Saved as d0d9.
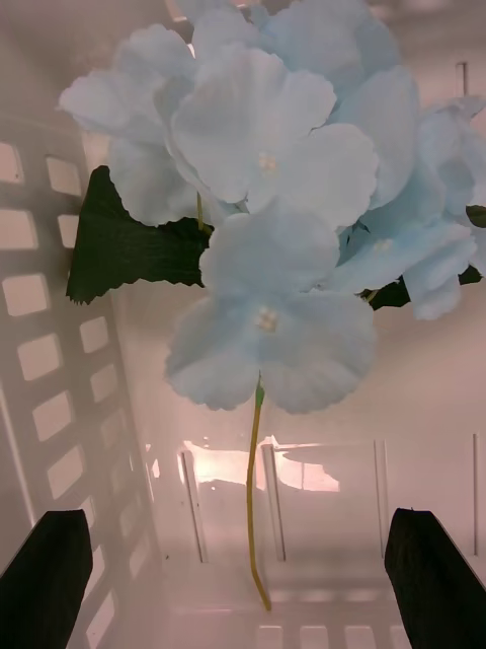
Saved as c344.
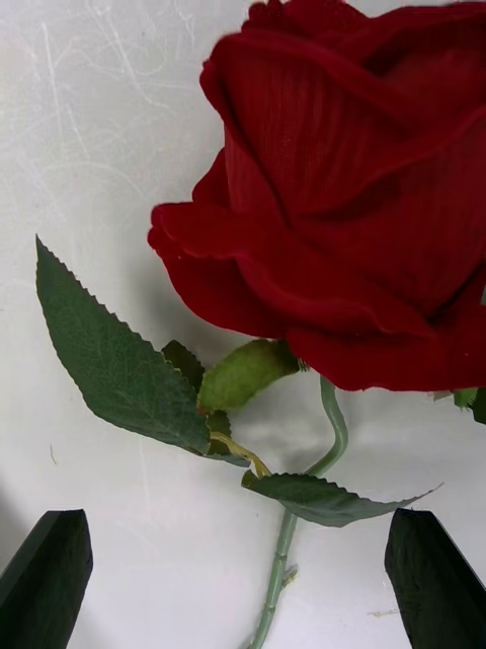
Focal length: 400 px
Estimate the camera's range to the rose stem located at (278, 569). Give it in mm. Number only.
175
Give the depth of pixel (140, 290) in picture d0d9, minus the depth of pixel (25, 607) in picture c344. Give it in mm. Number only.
138
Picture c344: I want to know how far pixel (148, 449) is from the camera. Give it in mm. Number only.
167
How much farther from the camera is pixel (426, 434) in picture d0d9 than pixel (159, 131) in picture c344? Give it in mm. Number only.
93
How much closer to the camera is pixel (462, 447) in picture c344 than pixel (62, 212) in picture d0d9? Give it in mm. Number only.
48
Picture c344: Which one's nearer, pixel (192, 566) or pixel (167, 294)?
pixel (167, 294)
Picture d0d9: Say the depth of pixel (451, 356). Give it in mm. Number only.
207
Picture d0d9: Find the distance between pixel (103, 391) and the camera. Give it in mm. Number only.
207
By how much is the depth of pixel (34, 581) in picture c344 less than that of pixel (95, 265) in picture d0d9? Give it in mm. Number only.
106
